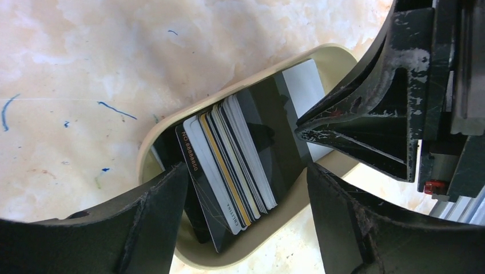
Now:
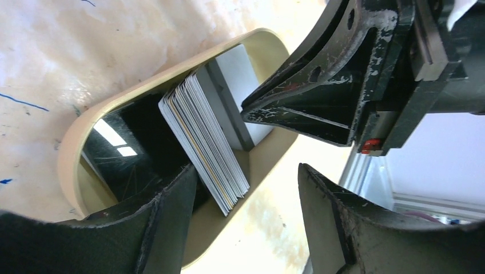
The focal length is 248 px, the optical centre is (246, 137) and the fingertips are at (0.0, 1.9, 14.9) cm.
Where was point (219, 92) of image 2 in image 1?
[281, 107]
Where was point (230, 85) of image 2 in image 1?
[294, 99]
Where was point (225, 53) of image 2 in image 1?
[291, 69]
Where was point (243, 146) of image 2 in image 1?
[300, 161]
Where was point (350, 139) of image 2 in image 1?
[409, 175]
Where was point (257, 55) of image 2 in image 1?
[326, 68]
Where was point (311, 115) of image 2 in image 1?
[363, 143]
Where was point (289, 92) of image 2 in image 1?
[333, 119]
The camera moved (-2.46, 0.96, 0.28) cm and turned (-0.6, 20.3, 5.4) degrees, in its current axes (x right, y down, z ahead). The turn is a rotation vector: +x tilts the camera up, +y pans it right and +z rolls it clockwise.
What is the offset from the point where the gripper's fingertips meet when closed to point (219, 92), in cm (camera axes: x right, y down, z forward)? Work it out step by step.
Same point in image 1: (281, 107)
Lens distortion: small
With the camera's turn undone = (281, 107) rotated by (0.6, -20.3, -5.4) degrees = (189, 105)
Shift in x = 189 - 219 = -30 px
Pixels from centre = 189 - 246 = -57 px
Depth = (focal length · move right - pixels from centre · move ahead) / shift = (248 · (-2.46) - (-57) · 0.28) / (-30) = (-610.08 - (-15.96)) / (-30) = -594.12 / (-30) = 19.8 cm
Right of the camera = (x - centre x) · depth / focal length = (219 - 246) · 19.8 / 248 = -2.2 cm
Down from the camera = (y - centre y) · depth / focal length = (92 - 137) · 19.8 / 248 = -3.6 cm
From the fingertips = (right, down, depth) - fingertips = (-2.2, -3.6, 19.8) - (0.0, 1.9, 14.9) = (-2.2, -5.5, 4.9) cm
Is that point where the fingertips would close? no
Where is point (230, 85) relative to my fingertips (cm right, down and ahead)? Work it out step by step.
Same point in image 1: (294, 99)
Lens distortion: small
With the camera's turn undone = (294, 99) rotated by (0.6, -20.3, -5.4) degrees = (201, 96)
Shift in x = 201 - 230 = -29 px
Pixels from centre = 201 - 246 = -45 px
Depth = (focal length · move right - pixels from centre · move ahead) / shift = (248 · (-2.46) - (-45) · 0.28) / (-29) = (-610.08 - (-12.6)) / (-29) = -597.48 / (-29) = 20.6 cm
Right of the camera = (x - centre x) · depth / focal length = (230 - 246) · 20.6 / 248 = -1.3 cm
Down from the camera = (y - centre y) · depth / focal length = (85 - 137) · 20.6 / 248 = -4.3 cm
From the fingertips = (right, down, depth) - fingertips = (-1.3, -4.3, 20.6) - (0.0, 1.9, 14.9) = (-1.3, -6.2, 5.7) cm
Is that point where the fingertips would close? no
